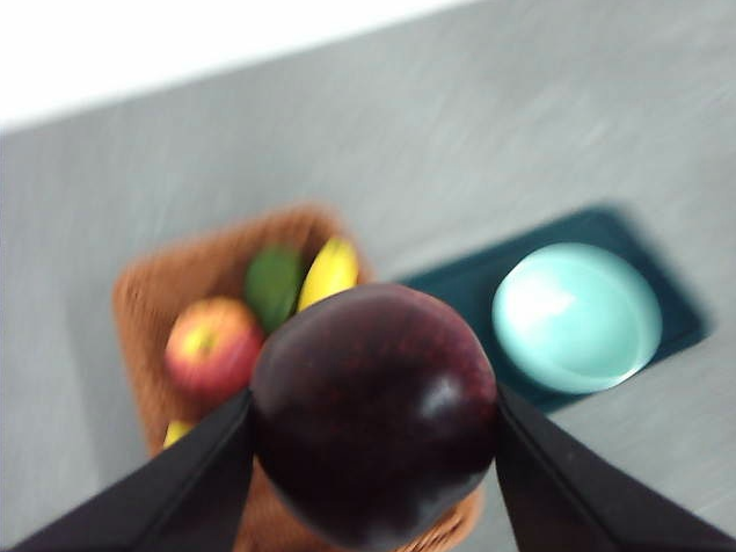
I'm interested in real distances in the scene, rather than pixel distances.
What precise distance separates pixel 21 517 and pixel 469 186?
0.490 metres

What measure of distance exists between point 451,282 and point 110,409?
0.317 metres

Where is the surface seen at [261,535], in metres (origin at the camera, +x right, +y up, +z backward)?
(-0.078, -0.191, -0.391)

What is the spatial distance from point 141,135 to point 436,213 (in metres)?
0.336

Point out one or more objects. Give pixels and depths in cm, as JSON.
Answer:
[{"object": "plum", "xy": [372, 431], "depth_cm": 9.2}, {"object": "red apple", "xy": [212, 345], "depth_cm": 38.9}, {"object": "wicker basket", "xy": [148, 309], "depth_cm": 43.3}, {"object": "green fruit", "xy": [276, 288], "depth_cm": 42.5}]

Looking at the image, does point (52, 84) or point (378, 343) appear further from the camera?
point (52, 84)

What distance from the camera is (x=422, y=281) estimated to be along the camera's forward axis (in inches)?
19.63

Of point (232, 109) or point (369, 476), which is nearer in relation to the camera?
point (369, 476)

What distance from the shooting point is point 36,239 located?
521 millimetres

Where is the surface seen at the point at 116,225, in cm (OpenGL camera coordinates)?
(-24.9, 5.0, -52.9)

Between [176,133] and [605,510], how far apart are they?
23.67 inches

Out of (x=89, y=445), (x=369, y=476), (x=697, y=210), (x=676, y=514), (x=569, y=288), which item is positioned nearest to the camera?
(x=676, y=514)

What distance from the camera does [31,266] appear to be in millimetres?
507

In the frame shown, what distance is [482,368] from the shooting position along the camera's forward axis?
10.6 centimetres

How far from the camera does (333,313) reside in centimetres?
10.9

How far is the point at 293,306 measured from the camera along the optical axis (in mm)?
428

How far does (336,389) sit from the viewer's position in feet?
0.311

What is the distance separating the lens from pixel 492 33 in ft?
2.205
